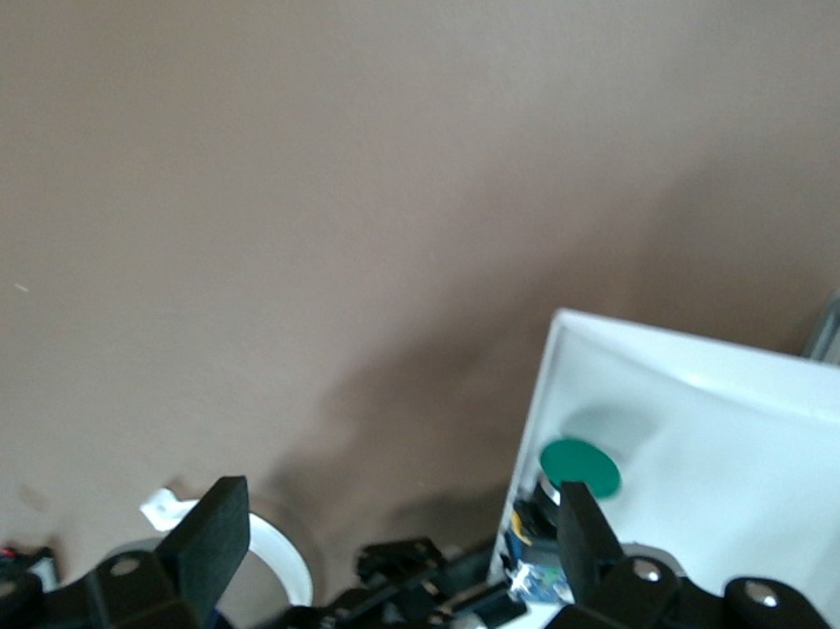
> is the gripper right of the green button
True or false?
False.
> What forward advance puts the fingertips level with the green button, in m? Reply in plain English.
Roughly 0.078 m.
